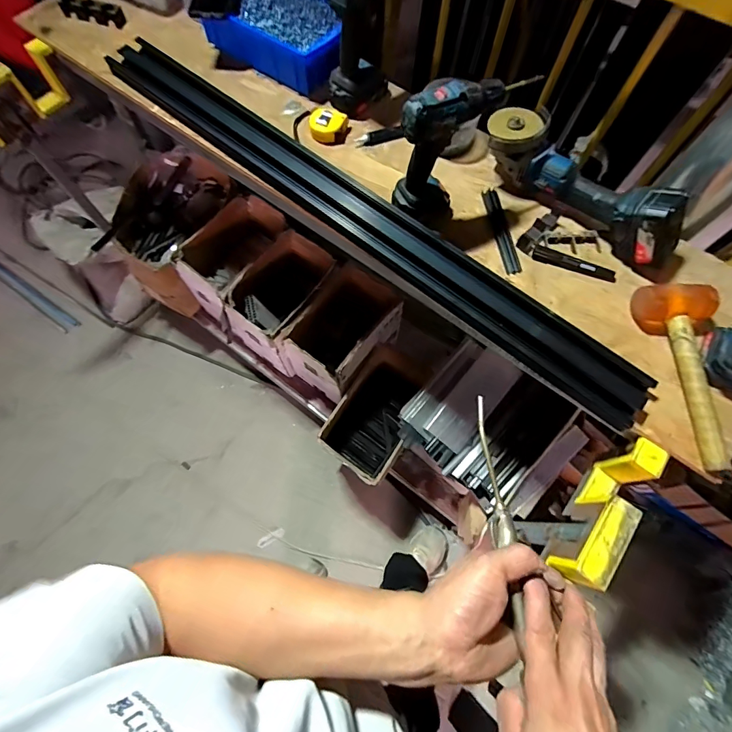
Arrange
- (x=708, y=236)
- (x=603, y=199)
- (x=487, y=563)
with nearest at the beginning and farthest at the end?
(x=487, y=563) → (x=603, y=199) → (x=708, y=236)

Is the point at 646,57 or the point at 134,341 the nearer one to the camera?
the point at 646,57

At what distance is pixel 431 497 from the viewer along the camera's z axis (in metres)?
1.272

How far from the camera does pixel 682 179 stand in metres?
0.681

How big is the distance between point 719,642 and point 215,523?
1669 mm

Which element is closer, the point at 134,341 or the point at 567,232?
the point at 567,232

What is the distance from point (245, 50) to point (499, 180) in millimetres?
571

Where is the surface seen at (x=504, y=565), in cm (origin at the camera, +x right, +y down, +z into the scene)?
(11.5, 16.6, 33.4)

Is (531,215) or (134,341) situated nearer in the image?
(531,215)

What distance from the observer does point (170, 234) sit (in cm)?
136.8

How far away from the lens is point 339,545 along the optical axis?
1.363 meters

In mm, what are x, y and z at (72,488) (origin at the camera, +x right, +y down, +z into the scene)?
(-1070, 448, 1461)

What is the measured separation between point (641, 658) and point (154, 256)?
6.749ft

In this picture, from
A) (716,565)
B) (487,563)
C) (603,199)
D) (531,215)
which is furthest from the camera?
(716,565)

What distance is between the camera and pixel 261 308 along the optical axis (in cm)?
115.3

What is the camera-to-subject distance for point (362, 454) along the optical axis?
1247mm

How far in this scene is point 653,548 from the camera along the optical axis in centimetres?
136.1

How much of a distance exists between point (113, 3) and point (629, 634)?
222.2 centimetres

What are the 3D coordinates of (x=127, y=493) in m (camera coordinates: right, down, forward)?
(-0.816, 0.436, 1.373)

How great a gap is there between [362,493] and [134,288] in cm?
118.5

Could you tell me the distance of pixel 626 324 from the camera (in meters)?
0.660

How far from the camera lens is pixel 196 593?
313 mm

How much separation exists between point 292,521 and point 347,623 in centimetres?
113.7
